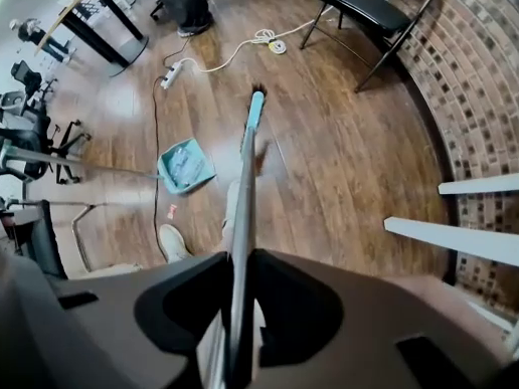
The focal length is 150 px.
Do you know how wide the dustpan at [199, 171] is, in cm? Roughly 26.1 centimeters.
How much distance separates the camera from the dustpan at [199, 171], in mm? Roughly 768 millimeters.
